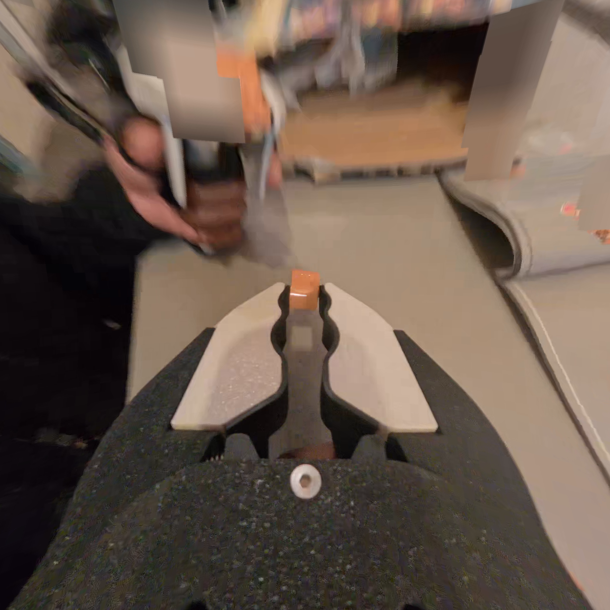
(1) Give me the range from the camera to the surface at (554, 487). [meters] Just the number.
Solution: 0.145
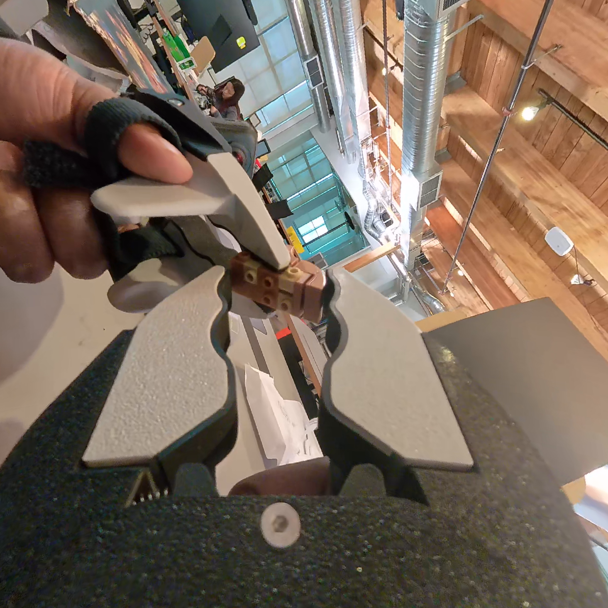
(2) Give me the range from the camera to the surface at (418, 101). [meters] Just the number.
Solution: 3.389
